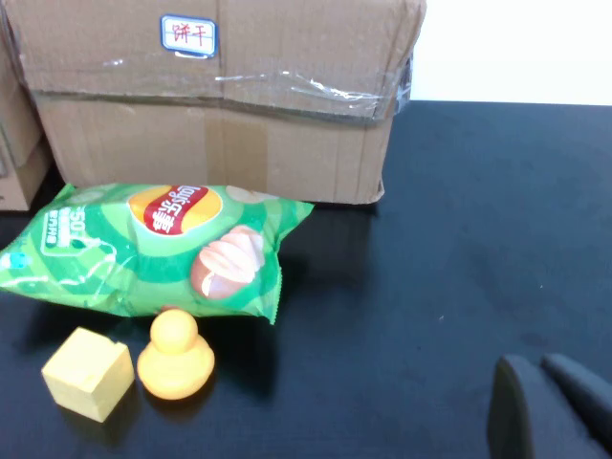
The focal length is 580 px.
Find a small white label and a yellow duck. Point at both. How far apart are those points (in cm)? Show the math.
Small white label: pixel (188, 34), depth ≈ 40.2 cm
Yellow duck: pixel (175, 356), depth ≈ 36.2 cm
Gap across the image ≈ 21.4 cm
Depth gap = 40.2 - 36.2 = 4.0 cm
Total distance = √(gap across the image² + depth gap²) = √(21.4² + 4.0²) = 21.8 cm
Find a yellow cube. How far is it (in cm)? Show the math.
Position in the image: (88, 373)
Edge pixels: (62, 407), (118, 342)
Span in pixels = √((118 - 62)² + (407 - 342)²) = 86 px
Real span ≈ 5.4 cm
Depth = focal length × real span / span in pixels = 580 × 5.4 / 86 = 36.4 cm
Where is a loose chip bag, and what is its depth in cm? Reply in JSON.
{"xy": [153, 249], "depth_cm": 38.3}
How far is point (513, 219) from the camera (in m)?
0.52
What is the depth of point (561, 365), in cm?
10.9
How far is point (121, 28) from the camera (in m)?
0.40
